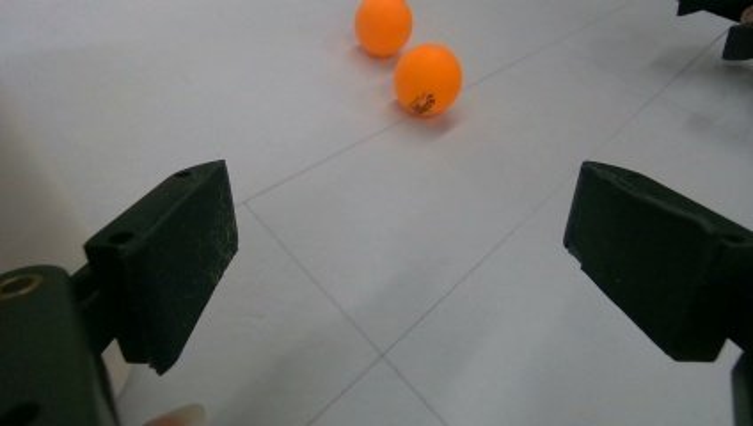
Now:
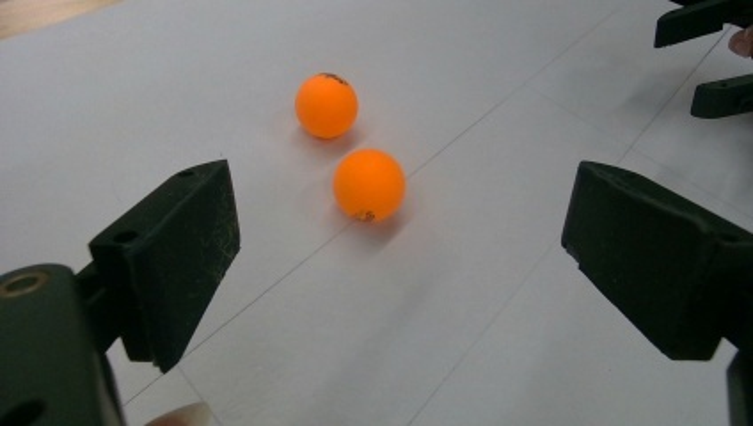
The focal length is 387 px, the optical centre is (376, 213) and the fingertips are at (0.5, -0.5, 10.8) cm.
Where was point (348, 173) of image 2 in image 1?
[410, 63]
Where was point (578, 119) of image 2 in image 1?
[606, 71]
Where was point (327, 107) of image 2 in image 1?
[384, 25]
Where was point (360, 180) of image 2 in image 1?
[422, 67]
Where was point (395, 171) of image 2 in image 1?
[455, 63]
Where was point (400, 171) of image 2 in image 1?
[459, 65]
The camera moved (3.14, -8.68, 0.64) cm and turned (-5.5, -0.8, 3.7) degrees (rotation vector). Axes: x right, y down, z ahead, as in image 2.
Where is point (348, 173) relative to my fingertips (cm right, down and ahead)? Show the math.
Same point in image 1: (410, 63)
Lens distortion: small
With the camera's turn undone = (410, 63) rotated by (5.5, 0.8, -3.7) degrees = (406, 16)
Shift in y = 16 - 173 = -157 px
Pixels from centre = 16 - 213 = -197 px
Depth = (focal length * move down - pixels from centre * move ahead) / shift = (387 * (-8.68) - (-197) * 0.64) / (-157) = (-3359.16 - (-126.08)) / (-157) = -3233.08 / (-157) = 20.6 cm
Right of the camera = (x - centre x) * depth / focal length = (348 - 376) * 20.6 / 387 = -1.5 cm
Down from the camera = (y - centre y) * depth / focal length = (173 - 213) * 20.6 / 387 = -2.1 cm
From the fingertips = (right, down, depth) - fingertips = (-1.5, -2.1, 20.6) - (0.5, -0.5, 10.8) = (-2.0, -1.6, 9.8) cm
Between the fingers? no
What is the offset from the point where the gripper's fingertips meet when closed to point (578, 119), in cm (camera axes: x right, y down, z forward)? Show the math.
Same point in image 1: (606, 71)
Lens distortion: small
With the camera's turn undone = (606, 71) rotated by (5.5, 0.8, -3.7) degrees = (612, 10)
Shift in y = 10 - 119 = -109 px
Pixels from centre = 10 - 213 = -203 px
Depth = (focal length * move down - pixels from centre * move ahead) / shift = (387 * (-8.68) - (-203) * 0.64) / (-109) = (-3359.16 - (-129.92)) / (-109) = -3229.24 / (-109) = 29.6 cm
Right of the camera: about 15.6 cm
Down from the camera: about -7.2 cm
From the fingertips = (right, down, depth) - fingertips = (15.6, -7.2, 29.6) - (0.5, -0.5, 10.8) = (15.1, -6.7, 18.8) cm
Between the fingers? no
